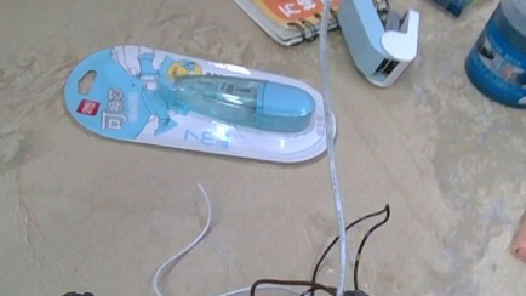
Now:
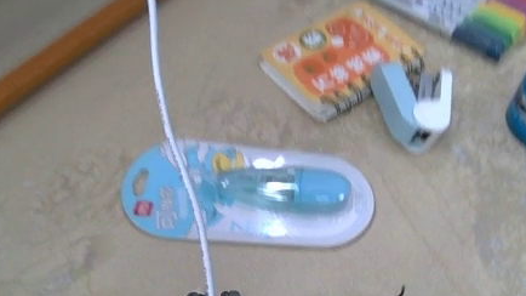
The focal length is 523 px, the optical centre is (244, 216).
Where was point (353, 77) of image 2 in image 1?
[320, 7]
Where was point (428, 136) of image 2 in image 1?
[392, 69]
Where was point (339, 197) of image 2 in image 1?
[303, 112]
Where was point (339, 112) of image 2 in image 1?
[304, 39]
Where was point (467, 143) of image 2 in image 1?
[428, 84]
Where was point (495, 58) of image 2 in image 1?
[455, 14]
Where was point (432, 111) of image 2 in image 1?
[399, 41]
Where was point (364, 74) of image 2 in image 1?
[331, 7]
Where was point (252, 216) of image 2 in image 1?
[208, 127]
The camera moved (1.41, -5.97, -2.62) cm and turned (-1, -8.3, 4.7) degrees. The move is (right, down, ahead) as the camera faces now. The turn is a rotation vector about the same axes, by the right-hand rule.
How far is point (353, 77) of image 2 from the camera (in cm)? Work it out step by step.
In image 1: (320, 7)
Lens distortion: small
With the camera's turn undone = (320, 7) rotated by (1, 8.3, -4.7) degrees = (382, -19)
Parallax in y = -19 - 77 = -96 px
Pixels from centre = -19 - 216 = -235 px
Depth = (focal length * move down - pixels from centre * move ahead) / parallax = (523 * (-5.97) - (-235) * (-2.62)) / (-96) = (-3122.31 - 615.7) / (-96) = -3738.01 / (-96) = 38.9 cm
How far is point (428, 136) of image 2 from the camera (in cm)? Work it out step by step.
In image 1: (392, 69)
Lens distortion: small
With the camera's turn undone = (392, 69) rotated by (1, 8.3, -4.7) degrees = (465, 36)
Parallax in y = 36 - 136 = -100 px
Pixels from centre = 36 - 216 = -180 px
Depth = (focal length * move down - pixels from centre * move ahead) / parallax = (523 * (-5.97) - (-180) * (-2.62)) / (-100) = (-3122.31 - 471.6) / (-100) = -3593.91 / (-100) = 35.9 cm
